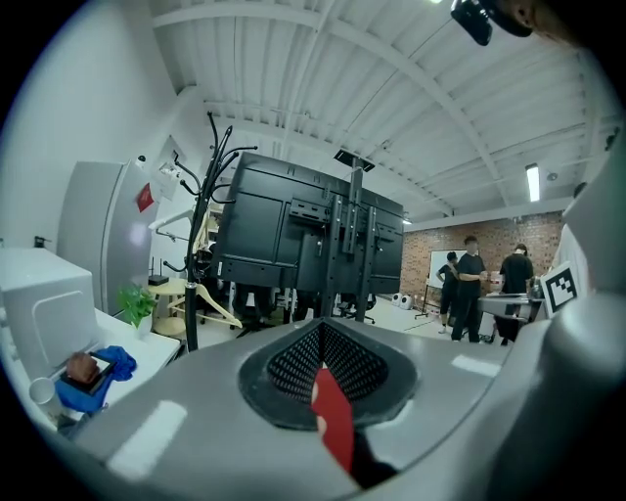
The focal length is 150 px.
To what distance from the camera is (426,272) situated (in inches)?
129.08

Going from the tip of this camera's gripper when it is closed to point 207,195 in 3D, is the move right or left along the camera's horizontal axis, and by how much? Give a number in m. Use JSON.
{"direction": "left", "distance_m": 0.457}

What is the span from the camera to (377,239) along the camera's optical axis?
2.767 ft

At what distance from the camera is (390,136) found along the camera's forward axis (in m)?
1.532

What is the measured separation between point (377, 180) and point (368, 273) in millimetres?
2529

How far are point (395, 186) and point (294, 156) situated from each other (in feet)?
6.617

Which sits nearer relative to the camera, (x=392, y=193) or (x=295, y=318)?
(x=295, y=318)

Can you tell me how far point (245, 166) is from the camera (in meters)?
0.666

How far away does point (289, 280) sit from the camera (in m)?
0.694

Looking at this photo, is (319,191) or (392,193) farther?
(392,193)

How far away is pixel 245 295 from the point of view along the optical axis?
1.488 meters

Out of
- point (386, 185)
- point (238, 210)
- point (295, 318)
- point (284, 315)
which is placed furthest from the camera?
point (386, 185)

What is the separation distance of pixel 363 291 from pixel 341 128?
1964 millimetres

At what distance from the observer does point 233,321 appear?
22.18 inches

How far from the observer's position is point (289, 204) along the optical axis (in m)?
0.725

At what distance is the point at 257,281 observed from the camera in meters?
0.636

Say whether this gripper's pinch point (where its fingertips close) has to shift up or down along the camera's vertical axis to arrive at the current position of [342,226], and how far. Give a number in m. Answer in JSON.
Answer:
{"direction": "up", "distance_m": 0.157}

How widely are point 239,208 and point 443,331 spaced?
352.2 centimetres

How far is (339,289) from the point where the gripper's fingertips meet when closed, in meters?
0.683

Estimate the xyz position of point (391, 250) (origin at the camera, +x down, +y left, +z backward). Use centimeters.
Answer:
(2.8, -51.8, -94.8)

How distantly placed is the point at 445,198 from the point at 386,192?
1.369 metres

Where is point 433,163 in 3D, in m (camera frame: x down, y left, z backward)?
(-1.293, -1.820, -1.742)

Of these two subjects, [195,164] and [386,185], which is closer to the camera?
[195,164]

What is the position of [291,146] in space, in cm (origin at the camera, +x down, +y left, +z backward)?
(-157.2, 38.3, -201.5)

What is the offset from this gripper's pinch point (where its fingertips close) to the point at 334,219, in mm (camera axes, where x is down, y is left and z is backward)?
(-180, -73, -557)

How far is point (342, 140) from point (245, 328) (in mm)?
2924

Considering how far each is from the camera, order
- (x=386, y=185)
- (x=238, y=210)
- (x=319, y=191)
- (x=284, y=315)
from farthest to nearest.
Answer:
(x=386, y=185), (x=284, y=315), (x=319, y=191), (x=238, y=210)
